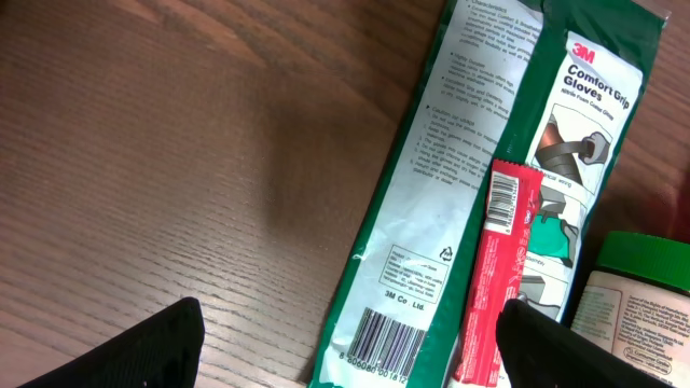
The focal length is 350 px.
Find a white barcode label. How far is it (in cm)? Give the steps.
Pixel: (504, 183)
Endpoints: (498, 230), (506, 175)
Size in pixels = sqrt((506 - 498)^2 + (230 - 175)^2) = 56 px
Physical size ≈ 3.1 cm
Distance = focal length * physical size / size in pixels = 350 * 3.1 / 56 = 19.4 cm
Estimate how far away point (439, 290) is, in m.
0.192
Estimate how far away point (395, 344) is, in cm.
19.1
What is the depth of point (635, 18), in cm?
22.0
